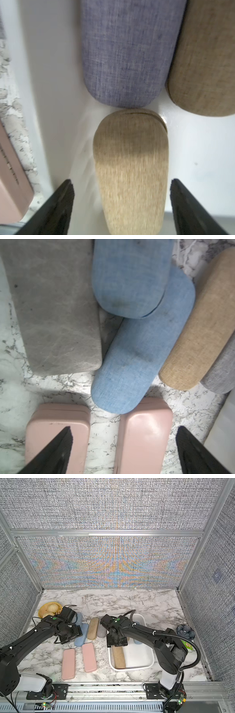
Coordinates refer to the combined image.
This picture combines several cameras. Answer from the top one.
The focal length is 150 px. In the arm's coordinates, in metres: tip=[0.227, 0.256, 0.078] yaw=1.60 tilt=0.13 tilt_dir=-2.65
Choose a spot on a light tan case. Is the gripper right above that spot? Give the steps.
Light tan case: pixel (130, 172)
Going straight down, the gripper lands at: (125, 164)
Offset right in the picture ≈ 0.005 m
Offset up in the picture ≈ -0.007 m
Picture right, in the arm's axes = (cos(yaw), sin(yaw)) = (cos(1.60), sin(1.60)) = (-0.029, 1.000)
Picture up, in the arm's axes = (-sin(yaw), cos(yaw)) = (-1.000, -0.029)
Move = offset right × picture right + offset up × picture up = 0.005 × (-0.029, 1.000) + (-0.007) × (-1.000, -0.029) = (0.007, 0.005) m
Goal = tip + move = (0.227, 0.256) + (0.007, 0.005) = (0.234, 0.261) m
Distance to move = √(0.007² + 0.005²) = 0.009 m
Lined up (within 0.02 m)? 0.009 < 0.02, so yes
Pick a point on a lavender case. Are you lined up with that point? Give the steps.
Lavender case: pixel (129, 43)
Going straight down, the gripper lands at: (125, 164)
Offset right in the picture ≈ 0.001 m
Offset up in the picture ≈ 0.084 m
Picture right, in the arm's axes = (cos(yaw), sin(yaw)) = (cos(1.60), sin(1.60)) = (-0.029, 1.000)
Picture up, in the arm's axes = (-sin(yaw), cos(yaw)) = (-1.000, -0.029)
Move = offset right × picture right + offset up × picture up = 0.001 × (-0.029, 1.000) + 0.084 × (-1.000, -0.029) = (-0.084, -0.001) m
Goal = tip + move = (0.227, 0.256) + (-0.084, -0.001) = (0.143, 0.255) m
Distance to move = √((-0.084)² + (-0.001)²) = 0.084 m
Lined up (within 0.02 m)? 0.084 ≥ 0.02, so no
